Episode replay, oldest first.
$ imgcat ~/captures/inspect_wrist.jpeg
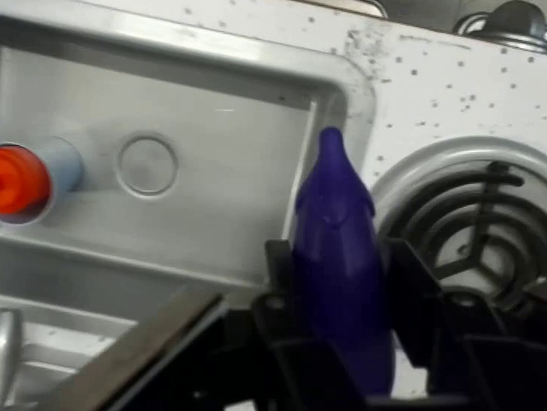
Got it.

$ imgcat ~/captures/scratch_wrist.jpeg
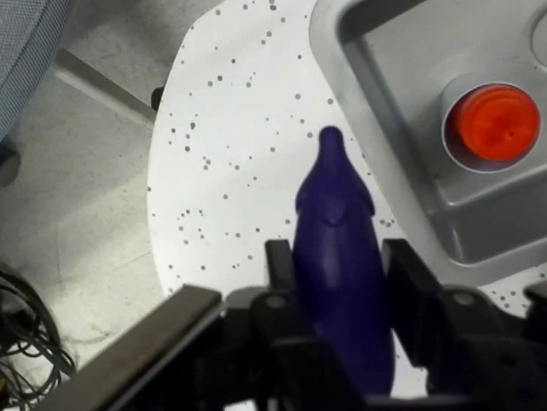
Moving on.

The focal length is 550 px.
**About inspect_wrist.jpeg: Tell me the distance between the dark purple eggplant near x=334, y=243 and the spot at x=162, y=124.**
0.246 m.

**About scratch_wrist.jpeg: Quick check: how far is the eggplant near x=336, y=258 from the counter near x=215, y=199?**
0.197 m.

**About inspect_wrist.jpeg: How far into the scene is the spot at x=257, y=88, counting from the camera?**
0.365 m.

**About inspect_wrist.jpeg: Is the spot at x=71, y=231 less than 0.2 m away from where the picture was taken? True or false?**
False.

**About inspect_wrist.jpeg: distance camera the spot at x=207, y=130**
0.372 m.

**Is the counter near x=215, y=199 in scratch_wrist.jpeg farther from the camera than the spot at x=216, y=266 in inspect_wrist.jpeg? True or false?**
False.

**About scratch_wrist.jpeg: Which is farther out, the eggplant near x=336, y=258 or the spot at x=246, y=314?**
The eggplant near x=336, y=258.

